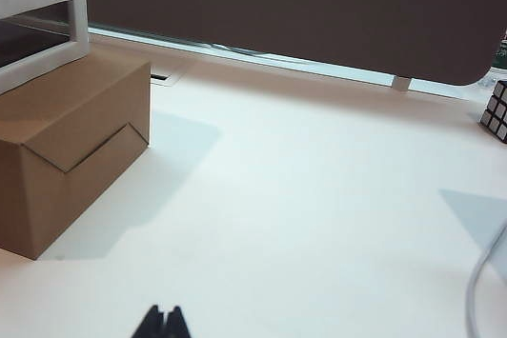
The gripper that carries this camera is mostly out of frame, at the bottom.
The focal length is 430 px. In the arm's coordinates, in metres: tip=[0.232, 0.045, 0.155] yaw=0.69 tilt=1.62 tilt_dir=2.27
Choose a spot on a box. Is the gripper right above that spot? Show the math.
Box: at (4, 173)
Going straight down, the gripper lands: below the picture
Error right in the picture ≈ -0.111 m
Error up in the picture ≈ 0.159 m
Picture right, in the arm's axes = (cos(yaw), sin(yaw)) = (cos(0.69), sin(0.69)) = (0.771, 0.637)
Picture up, in the arm's axes = (-sin(yaw), cos(yaw)) = (-0.637, 0.771)
Move = error right × picture right + error up × picture up = -0.111 × (0.771, 0.637) + 0.159 × (-0.637, 0.771) = (-0.187, 0.052) m
New position = tip + move = (0.232, 0.045) + (-0.187, 0.052) = (0.045, 0.097) m
Length of the move = √((-0.187)² + 0.052²) = 0.194 m
Lined up (within 0.02 m)? 0.194 ≥ 0.02, so no
